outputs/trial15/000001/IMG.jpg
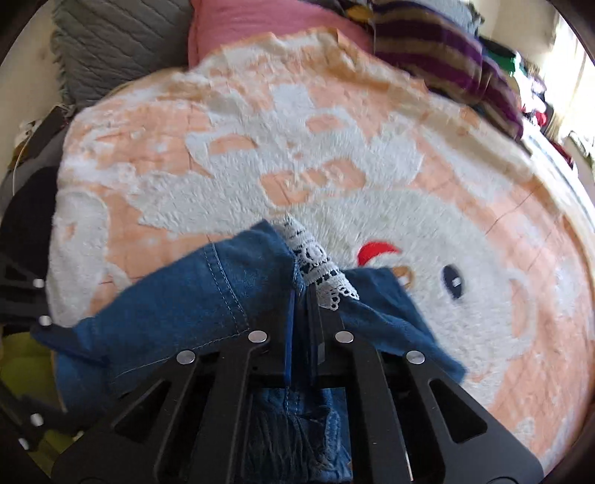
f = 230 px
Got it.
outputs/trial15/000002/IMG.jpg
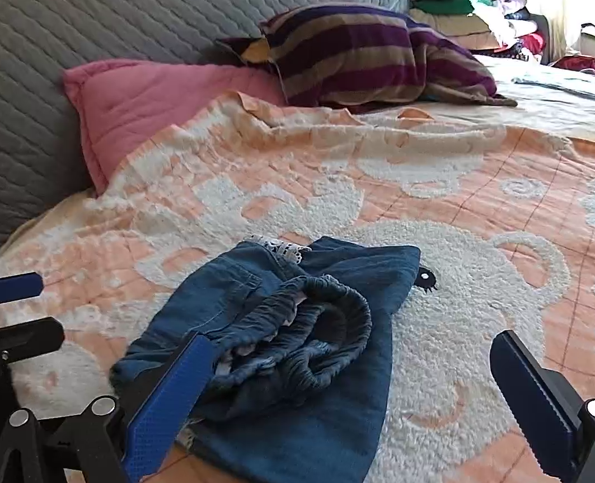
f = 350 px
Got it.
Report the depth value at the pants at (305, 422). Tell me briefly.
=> It's about 196 millimeters away.
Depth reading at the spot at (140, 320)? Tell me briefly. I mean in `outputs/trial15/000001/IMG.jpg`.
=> Approximately 100 millimeters.
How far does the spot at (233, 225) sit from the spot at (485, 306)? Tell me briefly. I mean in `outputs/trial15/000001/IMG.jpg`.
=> The distance is about 242 millimeters.
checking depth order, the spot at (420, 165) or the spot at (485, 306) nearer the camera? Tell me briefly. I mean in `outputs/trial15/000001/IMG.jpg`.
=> I'd say the spot at (485, 306).
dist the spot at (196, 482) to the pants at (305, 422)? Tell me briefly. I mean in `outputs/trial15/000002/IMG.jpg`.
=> Roughly 87 millimeters in a straight line.
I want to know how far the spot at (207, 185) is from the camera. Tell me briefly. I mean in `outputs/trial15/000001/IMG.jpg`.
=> About 202 millimeters.
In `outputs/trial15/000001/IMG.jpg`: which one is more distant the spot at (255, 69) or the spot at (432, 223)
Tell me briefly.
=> The spot at (255, 69) is more distant.
